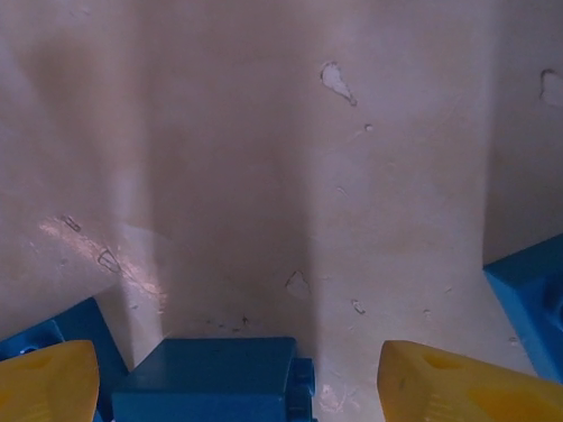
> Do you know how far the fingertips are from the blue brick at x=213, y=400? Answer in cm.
0.9
